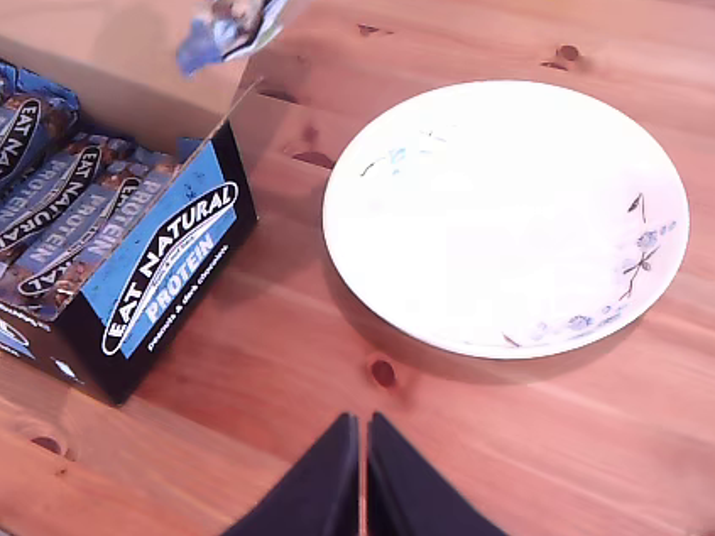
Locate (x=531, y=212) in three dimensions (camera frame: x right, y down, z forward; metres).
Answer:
(0.103, -0.033, 0.456)

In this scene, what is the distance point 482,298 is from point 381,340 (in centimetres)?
6.1

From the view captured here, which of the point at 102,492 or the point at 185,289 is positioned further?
the point at 185,289

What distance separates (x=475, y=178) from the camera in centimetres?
47.4

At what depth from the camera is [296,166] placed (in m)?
0.51

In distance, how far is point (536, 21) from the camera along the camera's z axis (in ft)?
1.86

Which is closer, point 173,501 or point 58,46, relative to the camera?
point 173,501

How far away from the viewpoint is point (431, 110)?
18.79 inches

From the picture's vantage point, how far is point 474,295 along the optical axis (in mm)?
426

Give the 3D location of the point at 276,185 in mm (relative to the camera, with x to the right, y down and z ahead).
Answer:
(-53, -54, 497)

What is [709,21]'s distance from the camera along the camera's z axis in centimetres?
55.1

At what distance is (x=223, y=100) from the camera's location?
1.308 feet

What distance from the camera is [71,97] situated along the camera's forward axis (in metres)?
0.45

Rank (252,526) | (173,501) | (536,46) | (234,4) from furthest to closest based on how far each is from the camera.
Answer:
(536,46) → (173,501) → (234,4) → (252,526)

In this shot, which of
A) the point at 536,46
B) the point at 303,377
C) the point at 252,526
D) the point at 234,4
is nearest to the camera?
the point at 252,526

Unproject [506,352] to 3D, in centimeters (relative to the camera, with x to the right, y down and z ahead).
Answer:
(7.2, 4.1, 37.1)

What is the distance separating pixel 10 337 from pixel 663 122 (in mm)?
409

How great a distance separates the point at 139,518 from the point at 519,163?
0.977 ft

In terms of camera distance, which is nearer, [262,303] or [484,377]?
[484,377]

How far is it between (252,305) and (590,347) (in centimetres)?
19.0

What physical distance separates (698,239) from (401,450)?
0.38 meters

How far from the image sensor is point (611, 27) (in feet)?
1.82

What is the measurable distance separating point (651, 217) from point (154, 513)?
1.011ft
